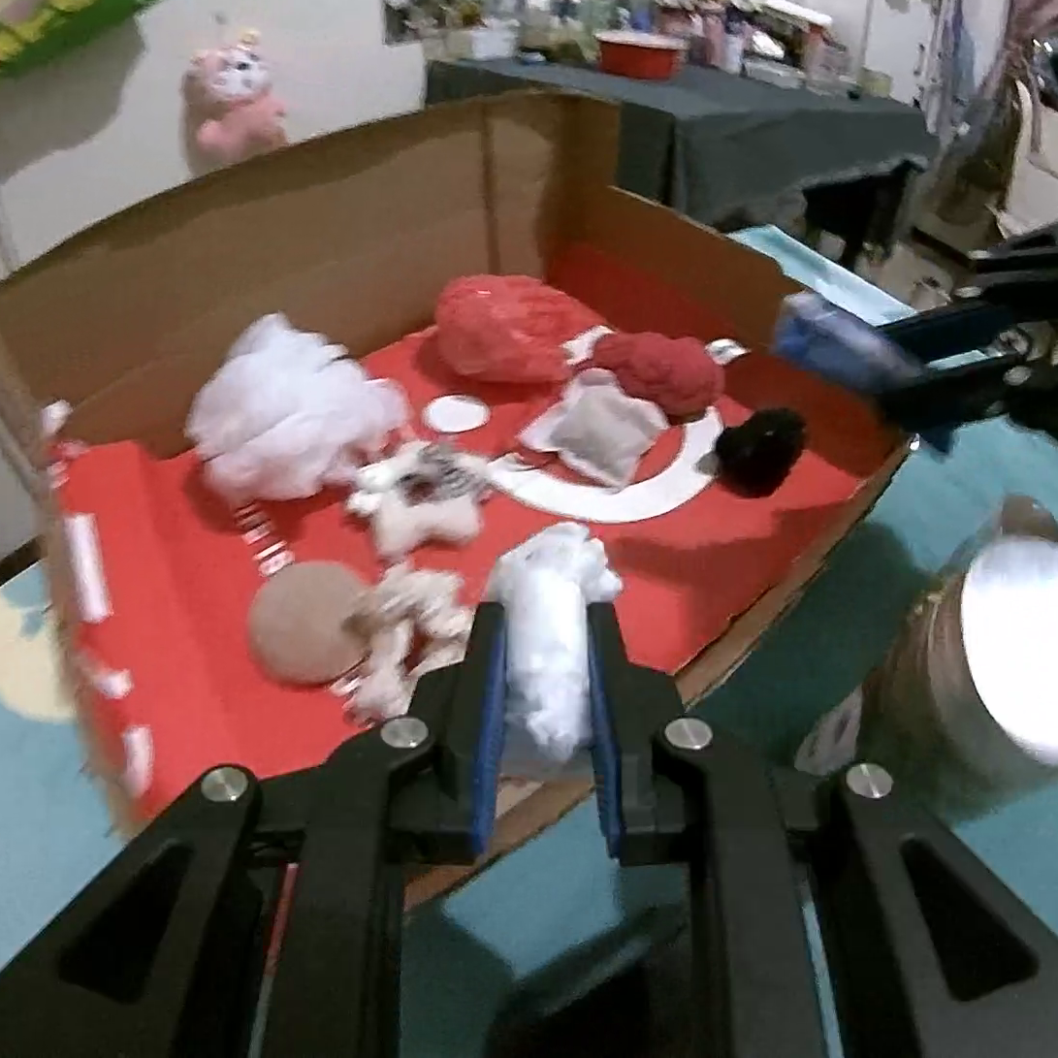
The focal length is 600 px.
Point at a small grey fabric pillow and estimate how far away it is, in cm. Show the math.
Location: (601, 443)
Edge pixels: (556, 402), (640, 462)
Apparent span = √((640 − 556)² + (462 − 402)²) = 103 px
Real span ≈ 5.1 cm
Distance from the camera = focal length × real span ÷ apparent span = 600 × 5.1 ÷ 103 = 29.7 cm
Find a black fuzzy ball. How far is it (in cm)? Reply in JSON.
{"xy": [761, 448], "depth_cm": 26.2}
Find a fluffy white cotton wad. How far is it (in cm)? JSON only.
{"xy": [550, 642], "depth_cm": 11.0}
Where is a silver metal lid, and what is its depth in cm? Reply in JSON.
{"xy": [1028, 671], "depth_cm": 8.4}
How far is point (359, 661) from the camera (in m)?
0.209
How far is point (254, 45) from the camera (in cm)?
78.0
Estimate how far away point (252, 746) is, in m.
0.175
